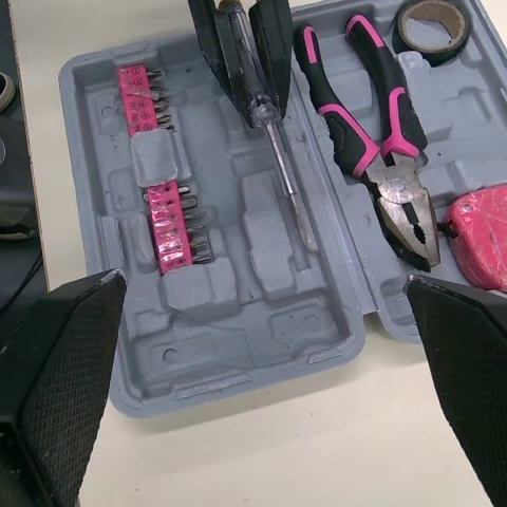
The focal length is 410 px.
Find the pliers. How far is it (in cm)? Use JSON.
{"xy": [388, 169], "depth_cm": 21.6}
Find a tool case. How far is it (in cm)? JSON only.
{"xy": [256, 317], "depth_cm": 20.5}
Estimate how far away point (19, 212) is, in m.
0.349
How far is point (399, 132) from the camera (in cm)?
21.8
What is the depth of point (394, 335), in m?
0.195
